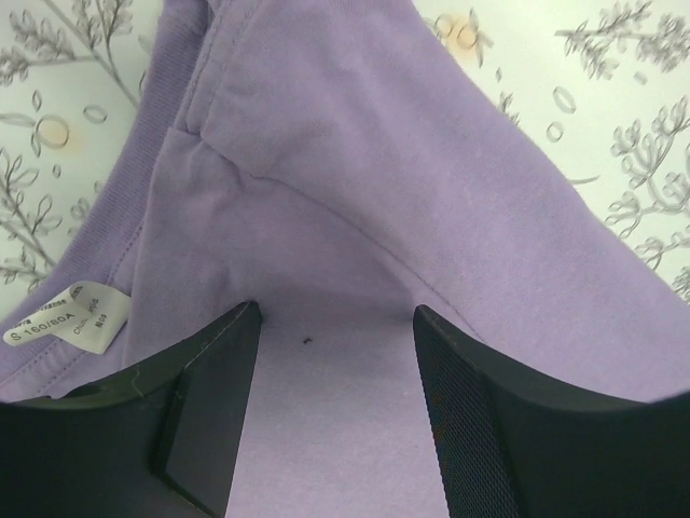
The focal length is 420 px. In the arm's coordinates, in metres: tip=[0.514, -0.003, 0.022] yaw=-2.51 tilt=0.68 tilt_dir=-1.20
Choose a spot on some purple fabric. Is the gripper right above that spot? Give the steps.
Purple fabric: pixel (336, 182)
Spot straight below the gripper: (332, 313)
Offset right in the image ≈ 0.000 m
Offset up in the image ≈ 0.046 m
Image right, in the arm's axes = (cos(yaw), sin(yaw)) = (cos(-2.51), sin(-2.51)) = (-0.807, -0.590)
Image up, in the arm's axes = (-sin(yaw), cos(yaw)) = (0.590, -0.807)
Move = offset right * image right + offset up * image up = 0.000 * (-0.807, -0.590) + 0.046 * (0.590, -0.807) = (0.027, -0.037) m
Target = tip + move = (0.514, -0.003) + (0.027, -0.037) = (0.541, -0.040) m
Length of the move = sqrt(0.027^2 + (-0.037)^2) = 0.046 m
Lined up (within 0.02 m)? 0.046 >= 0.02, so no
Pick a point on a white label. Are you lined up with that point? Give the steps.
White label: pixel (90, 312)
Spot straight below the gripper: (332, 313)
Offset right in the image ≈ -0.079 m
Offset up in the image ≈ 0.005 m
Image right, in the arm's axes = (cos(yaw), sin(yaw)) = (cos(-2.51), sin(-2.51)) = (-0.807, -0.590)
Image up, in the arm's axes = (-sin(yaw), cos(yaw)) = (0.590, -0.807)
Move = offset right * image right + offset up * image up = -0.079 * (-0.807, -0.590) + 0.005 * (0.590, -0.807) = (0.067, 0.043) m
Target = tip + move = (0.514, -0.003) + (0.067, 0.043) = (0.581, 0.040) m
Length of the move = sqrt(0.067^2 + 0.043^2) = 0.080 m
Lined up (within 0.02 m)? 0.080 >= 0.02, so no
